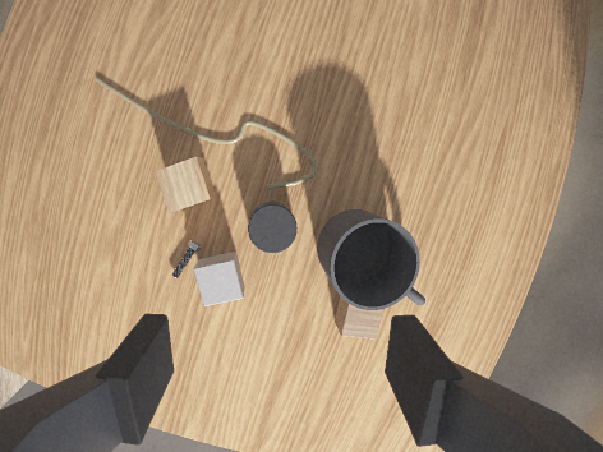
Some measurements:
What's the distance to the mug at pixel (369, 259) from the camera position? 15 in
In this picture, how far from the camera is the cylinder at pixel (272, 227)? 14 in
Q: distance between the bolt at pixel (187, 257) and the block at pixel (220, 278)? 2 in
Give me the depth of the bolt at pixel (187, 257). 14 in
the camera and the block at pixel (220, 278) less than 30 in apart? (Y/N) Y
